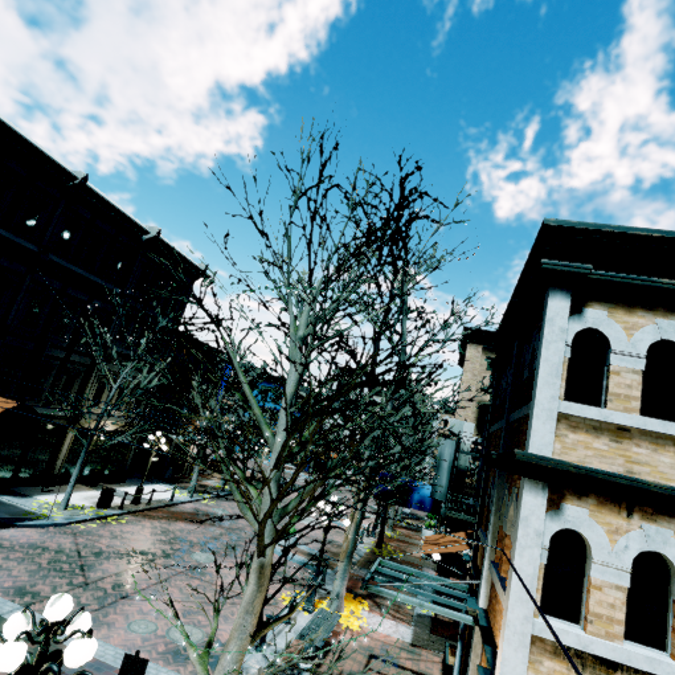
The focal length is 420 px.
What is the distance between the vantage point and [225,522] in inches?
923

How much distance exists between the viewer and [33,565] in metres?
13.7

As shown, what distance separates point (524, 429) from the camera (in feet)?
23.6

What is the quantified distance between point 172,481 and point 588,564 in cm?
2965

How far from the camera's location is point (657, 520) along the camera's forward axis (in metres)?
5.28

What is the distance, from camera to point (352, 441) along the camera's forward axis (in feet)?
15.9

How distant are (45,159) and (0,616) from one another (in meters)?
16.7

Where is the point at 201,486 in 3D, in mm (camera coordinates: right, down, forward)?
(-9478, 10482, 30746)

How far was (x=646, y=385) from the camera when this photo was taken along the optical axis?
5.84 meters

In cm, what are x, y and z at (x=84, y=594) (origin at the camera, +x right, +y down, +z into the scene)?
(-716, 731, 1264)

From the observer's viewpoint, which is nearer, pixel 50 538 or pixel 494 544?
pixel 494 544

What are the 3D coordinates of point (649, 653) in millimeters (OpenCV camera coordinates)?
(3780, 3813, 5006)

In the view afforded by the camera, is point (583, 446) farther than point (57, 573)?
No

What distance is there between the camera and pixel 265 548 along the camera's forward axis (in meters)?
5.72

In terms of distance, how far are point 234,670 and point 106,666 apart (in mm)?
6448

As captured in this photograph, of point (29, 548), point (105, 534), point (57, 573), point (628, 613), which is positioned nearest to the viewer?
point (628, 613)

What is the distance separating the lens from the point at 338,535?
26159 millimetres

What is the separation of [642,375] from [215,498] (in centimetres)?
2767

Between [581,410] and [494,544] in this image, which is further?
[494,544]

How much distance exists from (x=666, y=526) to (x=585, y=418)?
5.10 ft

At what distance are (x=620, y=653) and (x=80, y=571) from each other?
15.1 meters

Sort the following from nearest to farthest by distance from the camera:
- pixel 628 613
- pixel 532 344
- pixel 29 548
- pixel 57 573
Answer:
pixel 628 613, pixel 532 344, pixel 57 573, pixel 29 548

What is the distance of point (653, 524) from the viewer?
528cm
